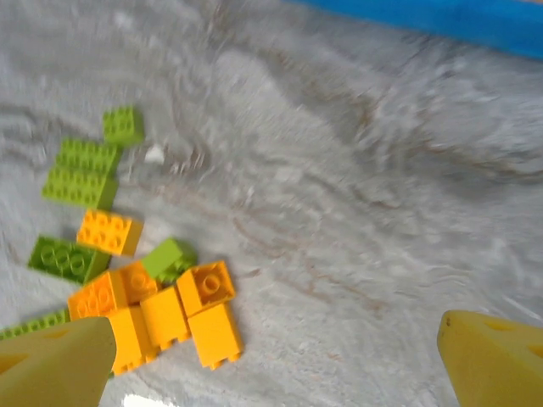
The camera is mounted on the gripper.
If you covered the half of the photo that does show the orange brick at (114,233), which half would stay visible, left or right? Right.
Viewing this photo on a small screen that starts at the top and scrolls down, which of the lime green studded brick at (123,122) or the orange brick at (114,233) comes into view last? The orange brick.
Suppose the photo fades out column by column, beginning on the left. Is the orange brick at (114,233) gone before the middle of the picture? Yes.
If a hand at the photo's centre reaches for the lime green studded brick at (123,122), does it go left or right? Left.
